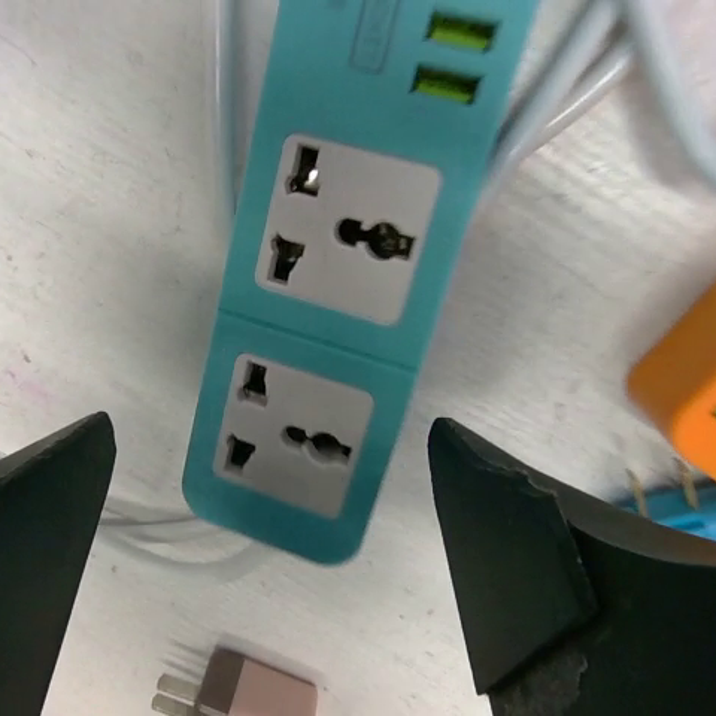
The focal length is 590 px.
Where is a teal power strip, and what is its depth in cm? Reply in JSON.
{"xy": [385, 93], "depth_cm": 11.6}
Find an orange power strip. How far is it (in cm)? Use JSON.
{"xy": [700, 384], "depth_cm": 13.6}
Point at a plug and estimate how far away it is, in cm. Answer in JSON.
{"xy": [239, 685], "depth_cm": 21.8}
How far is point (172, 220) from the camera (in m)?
0.174
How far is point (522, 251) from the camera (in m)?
0.158
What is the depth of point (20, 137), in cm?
17.3
